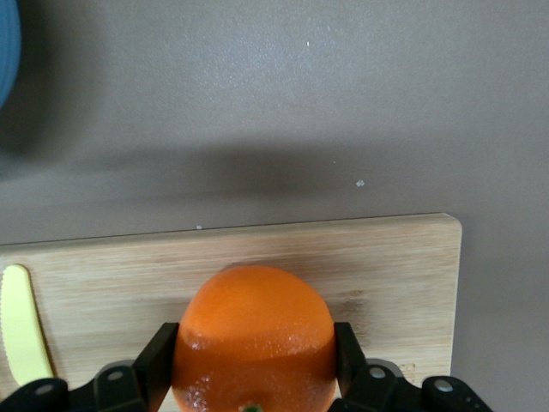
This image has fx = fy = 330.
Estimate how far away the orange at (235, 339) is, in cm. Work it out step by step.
Actual span ≈ 6.4 cm
Endpoints: (177, 339), (334, 339)
Span in pixels = 334 - 177 = 157 px
Distance = focal length · actual span / span in pixels = 330 · 6.4 / 157 = 13.5 cm
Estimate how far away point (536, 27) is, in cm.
15.6
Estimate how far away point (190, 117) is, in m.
0.16
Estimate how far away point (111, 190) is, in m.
0.17
